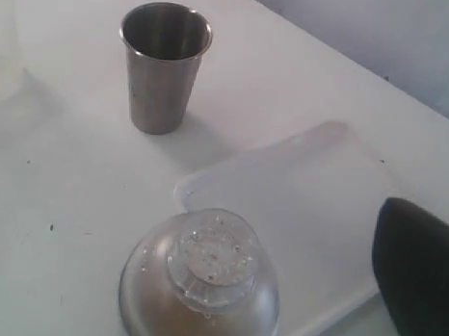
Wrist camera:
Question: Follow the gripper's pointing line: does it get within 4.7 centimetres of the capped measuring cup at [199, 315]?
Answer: No

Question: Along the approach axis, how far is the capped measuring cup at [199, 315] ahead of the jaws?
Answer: Still 3.0 inches.

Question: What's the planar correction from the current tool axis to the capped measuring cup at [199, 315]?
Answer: The gripper should go 0.3 inches to the right and 3.6 inches down.

